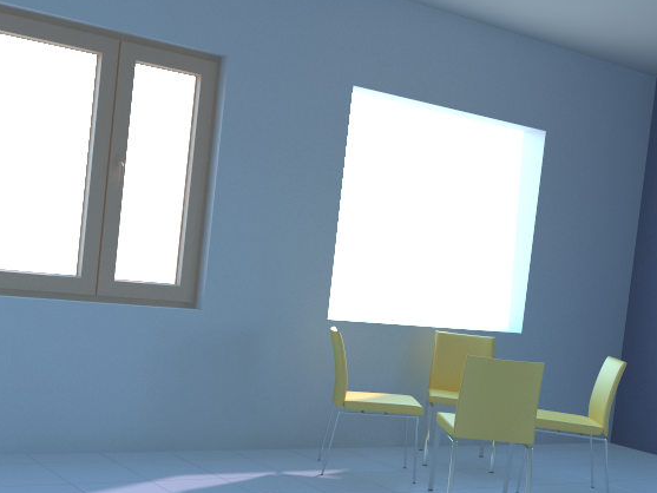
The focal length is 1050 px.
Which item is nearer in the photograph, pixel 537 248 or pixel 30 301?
pixel 30 301

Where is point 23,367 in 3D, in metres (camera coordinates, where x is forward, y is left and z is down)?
(4.76, 1.38, 0.55)

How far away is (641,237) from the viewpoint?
702 cm

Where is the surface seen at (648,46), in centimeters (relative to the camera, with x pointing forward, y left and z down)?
(624, -190, -118)

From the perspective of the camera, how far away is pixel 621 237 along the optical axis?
6967mm

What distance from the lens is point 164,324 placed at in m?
5.14

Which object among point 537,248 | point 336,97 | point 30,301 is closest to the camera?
point 30,301

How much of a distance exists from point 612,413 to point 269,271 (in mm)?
2930

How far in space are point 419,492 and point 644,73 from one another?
3586 millimetres

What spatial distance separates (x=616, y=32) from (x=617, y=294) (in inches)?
72.9

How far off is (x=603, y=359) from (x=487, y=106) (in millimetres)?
1956

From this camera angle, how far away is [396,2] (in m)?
5.82

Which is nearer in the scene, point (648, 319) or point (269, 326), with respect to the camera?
point (269, 326)

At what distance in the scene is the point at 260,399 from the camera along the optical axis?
5.46m

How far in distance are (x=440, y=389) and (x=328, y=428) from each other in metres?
0.86

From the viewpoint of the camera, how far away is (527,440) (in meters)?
4.49

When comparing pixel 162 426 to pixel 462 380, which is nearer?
pixel 462 380

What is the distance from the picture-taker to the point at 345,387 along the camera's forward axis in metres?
5.01

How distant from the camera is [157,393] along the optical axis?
5136mm

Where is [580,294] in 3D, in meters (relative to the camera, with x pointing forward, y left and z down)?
(6.78, -1.65, 0.31)

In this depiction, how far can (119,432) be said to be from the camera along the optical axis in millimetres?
5034

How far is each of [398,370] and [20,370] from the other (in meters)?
2.17

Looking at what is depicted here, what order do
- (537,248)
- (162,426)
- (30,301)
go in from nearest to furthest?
(30,301) < (162,426) < (537,248)
